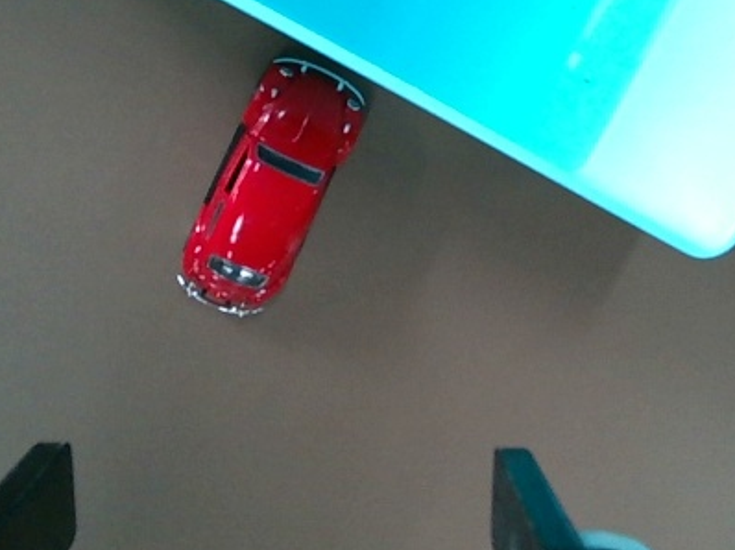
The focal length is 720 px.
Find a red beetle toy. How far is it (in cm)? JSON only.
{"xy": [298, 131], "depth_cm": 29.7}
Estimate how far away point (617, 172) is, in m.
0.32
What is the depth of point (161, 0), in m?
0.30
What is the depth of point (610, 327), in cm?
36.8
